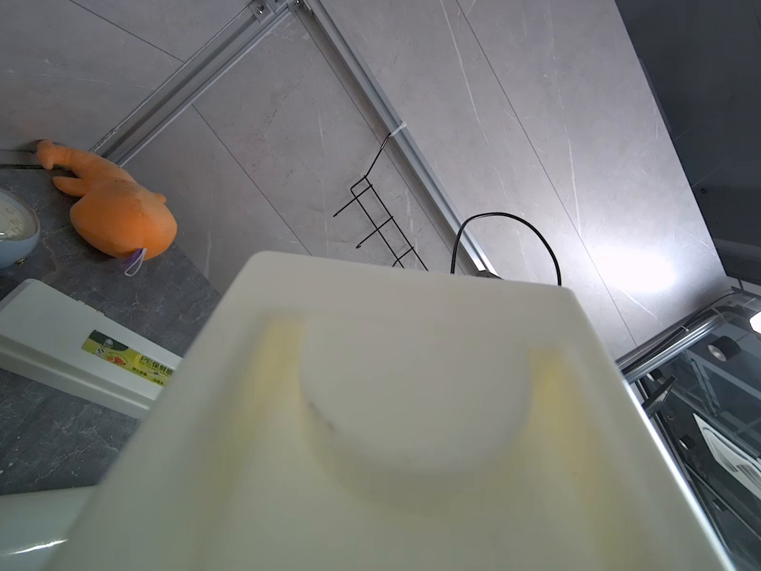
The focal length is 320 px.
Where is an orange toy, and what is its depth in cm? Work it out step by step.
Pixel: (114, 217)
Endpoints: (77, 232), (121, 168)
Size in the image = sqrt((121 - 77)^2 + (232 - 168)^2) = 78 px
True size: about 10.9 cm
Depth = focal length * true size / size in the image = 320 * 10.9 / 78 = 44.7 cm
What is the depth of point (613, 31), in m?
0.594
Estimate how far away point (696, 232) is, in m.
0.691
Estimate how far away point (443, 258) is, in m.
0.704
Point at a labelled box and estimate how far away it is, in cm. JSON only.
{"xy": [55, 341], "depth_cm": 33.9}
